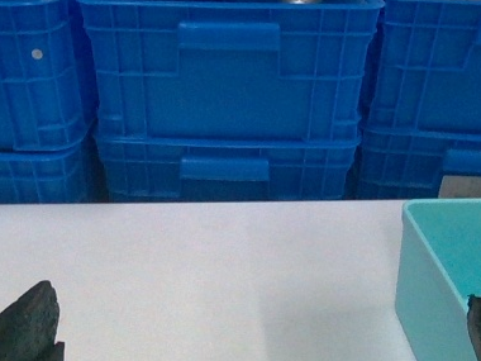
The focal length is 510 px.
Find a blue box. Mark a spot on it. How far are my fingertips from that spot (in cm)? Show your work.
Where the fingertips would meet: pixel (272, 289), depth ≈ 10.0 cm
Blue box: pixel (249, 67), depth ≈ 54.7 cm
Ahead = object depth - fingertip depth = 54.7 - 10.0 = 44.7 cm
Right of the fingertips ≈ 1.5 cm
Down from the fingertips ≈ -13.6 cm
Distance = sqrt(ahead^2 + right^2 + down^2) = sqrt(44.7^2 + 1.5^2 + (-13.6)^2) = 46.7 cm
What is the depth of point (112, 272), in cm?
48.1
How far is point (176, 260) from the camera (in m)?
0.497
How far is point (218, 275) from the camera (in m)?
0.480
